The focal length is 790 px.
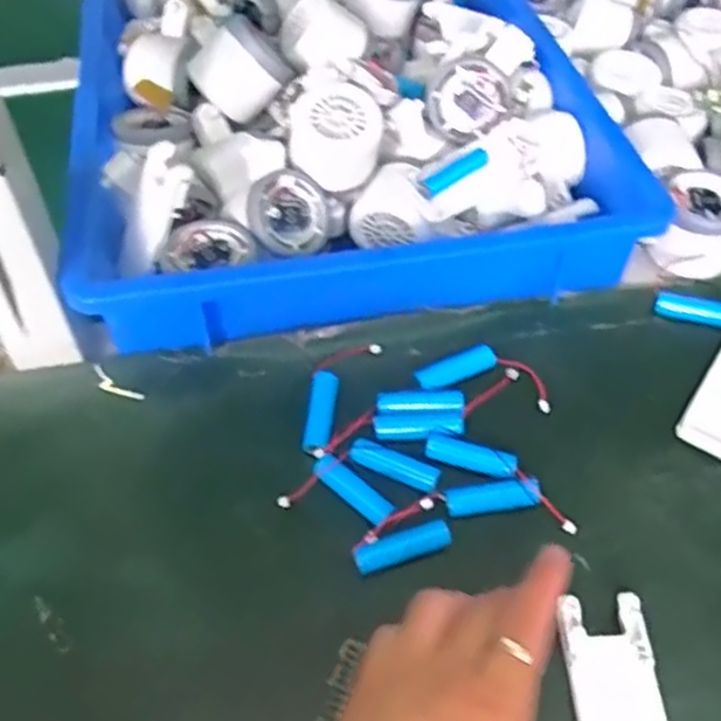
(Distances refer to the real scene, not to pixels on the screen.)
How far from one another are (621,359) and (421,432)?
0.140m

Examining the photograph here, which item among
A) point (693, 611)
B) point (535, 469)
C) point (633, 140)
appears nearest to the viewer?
point (693, 611)

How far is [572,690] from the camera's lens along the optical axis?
36.5cm

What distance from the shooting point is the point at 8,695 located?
1.296 feet

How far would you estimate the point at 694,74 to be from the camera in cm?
64.7

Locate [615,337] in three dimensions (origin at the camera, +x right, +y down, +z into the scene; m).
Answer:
(0.164, -0.015, 0.503)

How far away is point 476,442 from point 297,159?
8.55 inches

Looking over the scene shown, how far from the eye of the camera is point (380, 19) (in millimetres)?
639

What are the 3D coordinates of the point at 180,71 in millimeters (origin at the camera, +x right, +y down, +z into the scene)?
(-134, -214, 574)

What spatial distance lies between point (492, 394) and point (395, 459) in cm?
7.2

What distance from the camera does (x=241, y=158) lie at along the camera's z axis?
20.84 inches

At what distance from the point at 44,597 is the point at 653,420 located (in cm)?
35.0

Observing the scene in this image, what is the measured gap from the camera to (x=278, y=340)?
19.30 inches

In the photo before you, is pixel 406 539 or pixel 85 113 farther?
pixel 85 113

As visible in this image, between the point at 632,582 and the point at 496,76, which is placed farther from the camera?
the point at 496,76

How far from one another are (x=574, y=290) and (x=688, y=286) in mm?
85

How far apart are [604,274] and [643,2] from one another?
349mm

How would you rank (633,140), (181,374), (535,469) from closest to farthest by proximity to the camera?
1. (535,469)
2. (181,374)
3. (633,140)

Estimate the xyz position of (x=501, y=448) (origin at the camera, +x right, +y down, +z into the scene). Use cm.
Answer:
(7.9, 4.9, 44.4)

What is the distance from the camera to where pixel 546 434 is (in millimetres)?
451

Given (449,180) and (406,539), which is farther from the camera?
(449,180)

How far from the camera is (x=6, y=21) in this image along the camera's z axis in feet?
3.369

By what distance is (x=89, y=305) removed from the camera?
1.421 feet
